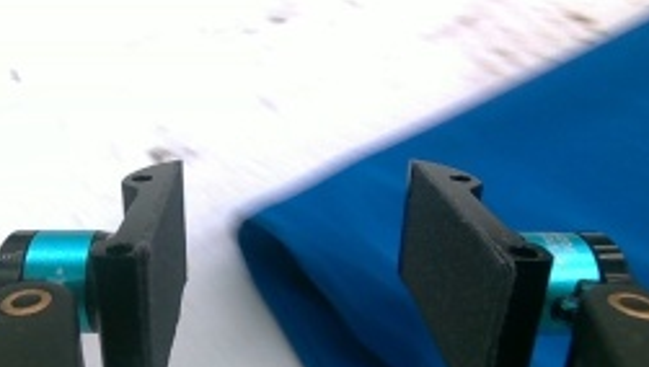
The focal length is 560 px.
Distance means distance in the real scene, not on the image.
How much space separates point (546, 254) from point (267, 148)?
0.111 metres

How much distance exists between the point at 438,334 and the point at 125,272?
0.179 ft

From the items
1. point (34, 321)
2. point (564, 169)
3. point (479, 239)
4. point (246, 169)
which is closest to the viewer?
point (34, 321)

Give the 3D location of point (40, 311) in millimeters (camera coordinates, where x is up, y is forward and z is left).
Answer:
(-16, 64, 35)

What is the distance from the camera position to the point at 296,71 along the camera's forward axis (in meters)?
0.200

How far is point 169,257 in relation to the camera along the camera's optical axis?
9.2 centimetres

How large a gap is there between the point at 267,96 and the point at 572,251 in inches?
4.84

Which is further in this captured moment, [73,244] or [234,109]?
[234,109]

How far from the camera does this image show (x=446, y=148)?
192mm

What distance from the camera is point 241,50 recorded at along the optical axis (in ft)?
0.656

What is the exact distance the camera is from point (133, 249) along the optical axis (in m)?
0.075

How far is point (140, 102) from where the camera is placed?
17.8cm

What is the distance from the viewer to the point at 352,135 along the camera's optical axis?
18.8 cm

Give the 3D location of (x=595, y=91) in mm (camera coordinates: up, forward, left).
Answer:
(33, 218, -97)

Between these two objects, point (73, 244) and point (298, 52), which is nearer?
point (73, 244)

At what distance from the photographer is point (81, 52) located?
18.4cm

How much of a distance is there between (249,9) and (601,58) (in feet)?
0.441

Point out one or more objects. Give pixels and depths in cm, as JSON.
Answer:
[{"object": "mat", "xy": [554, 148], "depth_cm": 19.9}]
